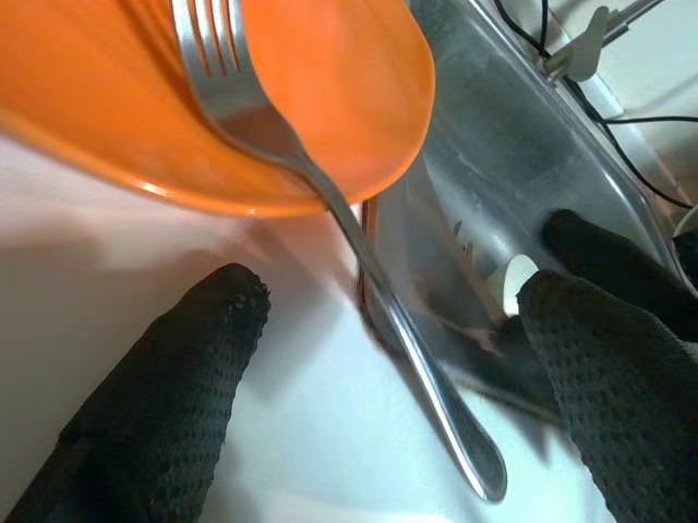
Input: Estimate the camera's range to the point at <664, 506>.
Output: Roughly 2.4 in from the viewpoint.
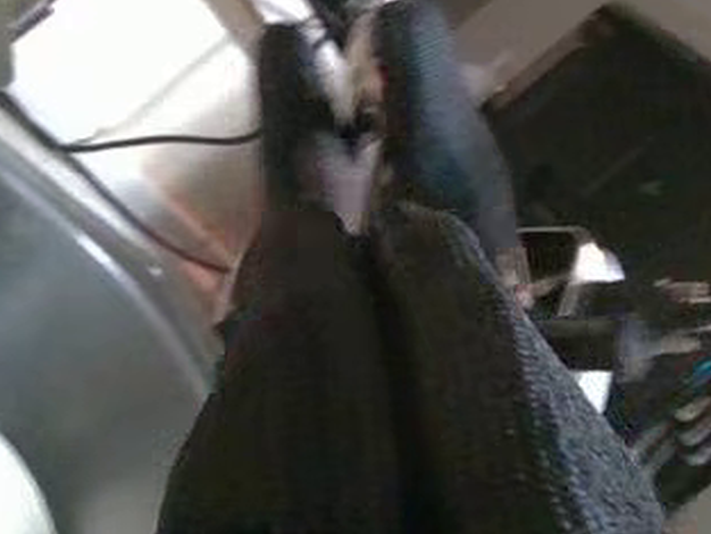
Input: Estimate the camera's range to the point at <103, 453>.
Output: Roughly 25.9 in from the viewpoint.
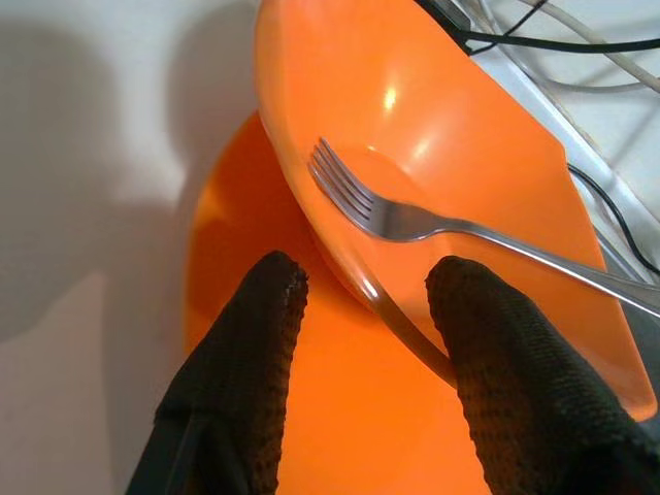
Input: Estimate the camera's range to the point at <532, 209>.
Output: Roughly 8.7 in from the viewpoint.
